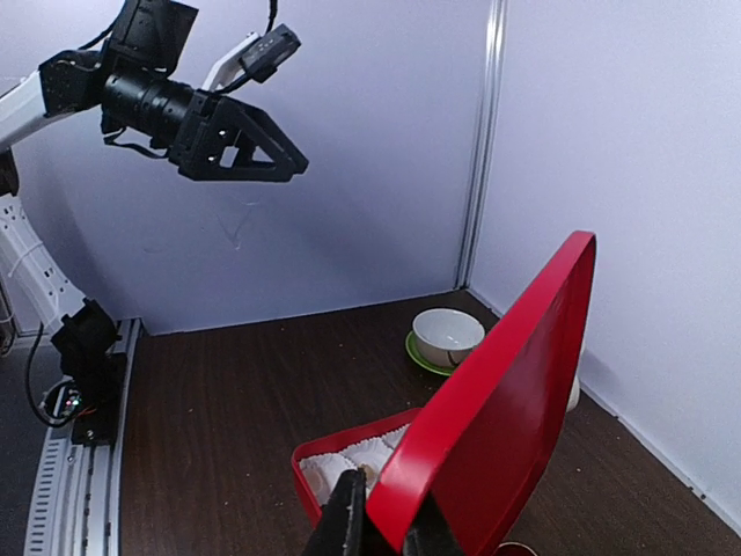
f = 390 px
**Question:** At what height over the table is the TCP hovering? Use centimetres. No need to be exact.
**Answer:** About 32 centimetres

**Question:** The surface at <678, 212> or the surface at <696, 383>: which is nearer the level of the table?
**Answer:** The surface at <696, 383>

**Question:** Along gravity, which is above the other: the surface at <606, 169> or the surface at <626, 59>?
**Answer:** The surface at <626, 59>

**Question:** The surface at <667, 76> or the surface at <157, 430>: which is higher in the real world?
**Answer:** The surface at <667, 76>

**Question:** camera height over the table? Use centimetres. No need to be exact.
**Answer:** About 41 centimetres

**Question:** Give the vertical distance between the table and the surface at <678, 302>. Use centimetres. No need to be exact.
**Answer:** About 21 centimetres

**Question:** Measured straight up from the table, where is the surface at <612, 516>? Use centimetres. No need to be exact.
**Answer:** About 0 centimetres

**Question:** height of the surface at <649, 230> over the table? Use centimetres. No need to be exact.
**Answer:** About 28 centimetres

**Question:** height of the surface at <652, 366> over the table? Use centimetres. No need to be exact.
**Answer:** About 10 centimetres

